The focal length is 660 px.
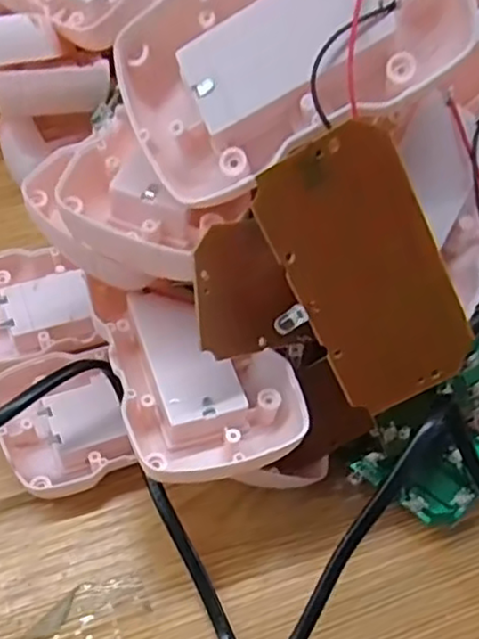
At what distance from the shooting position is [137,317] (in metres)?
0.222

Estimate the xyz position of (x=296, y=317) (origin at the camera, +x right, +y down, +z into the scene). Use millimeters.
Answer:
(15, 1, 190)

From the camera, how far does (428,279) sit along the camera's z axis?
0.623 ft

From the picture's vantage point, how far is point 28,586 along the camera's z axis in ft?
0.693

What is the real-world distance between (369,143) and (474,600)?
15.8 cm

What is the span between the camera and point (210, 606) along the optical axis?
21.1cm

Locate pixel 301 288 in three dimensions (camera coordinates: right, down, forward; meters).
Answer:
(0.017, -0.007, 0.189)

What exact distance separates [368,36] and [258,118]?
34mm

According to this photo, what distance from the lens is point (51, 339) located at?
0.847 feet

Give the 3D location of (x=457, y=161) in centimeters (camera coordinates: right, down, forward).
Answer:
(6.2, -4.3, 20.9)

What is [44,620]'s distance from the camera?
0.672 ft

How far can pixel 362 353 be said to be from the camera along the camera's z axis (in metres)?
0.194

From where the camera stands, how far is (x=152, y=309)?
0.224 meters

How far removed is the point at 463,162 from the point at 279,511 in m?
0.128

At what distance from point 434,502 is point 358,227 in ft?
0.360

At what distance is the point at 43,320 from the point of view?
10.36 inches
